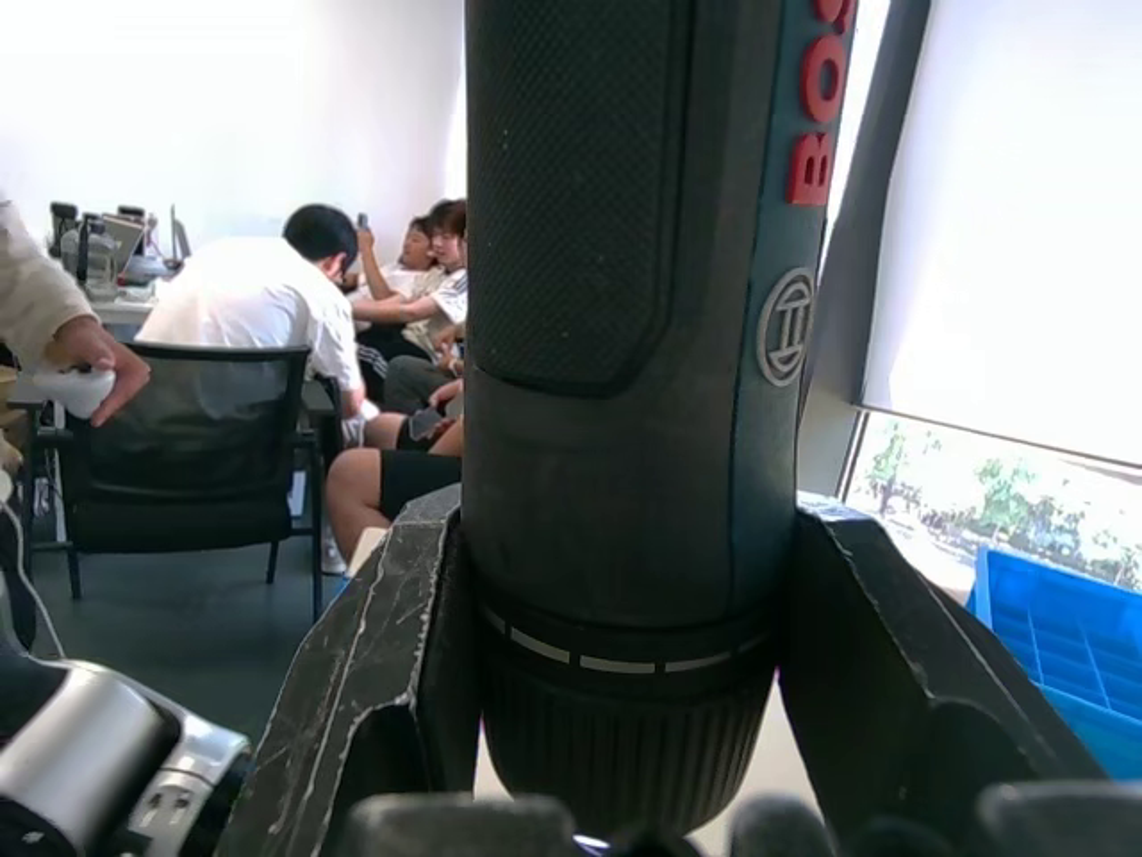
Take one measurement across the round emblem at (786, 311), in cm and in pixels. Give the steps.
Real size ≈ 1.1 cm
Edges: (774, 384), (793, 269)
Size in the image = √((793 − 774)² + (384 − 269)²) = 117 px
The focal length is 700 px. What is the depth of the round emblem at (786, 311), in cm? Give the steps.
Distance from the camera = focal length × real size ÷ size in the image = 700 × 1.1 ÷ 117 = 6.6 cm
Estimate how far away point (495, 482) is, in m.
0.07
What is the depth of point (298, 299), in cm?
159.4
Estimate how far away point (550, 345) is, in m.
0.07
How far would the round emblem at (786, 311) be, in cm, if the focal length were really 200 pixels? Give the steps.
Distance from the camera = focal length × real size ÷ size in the image = 200 × 1.1 ÷ 117 = 1.9 cm
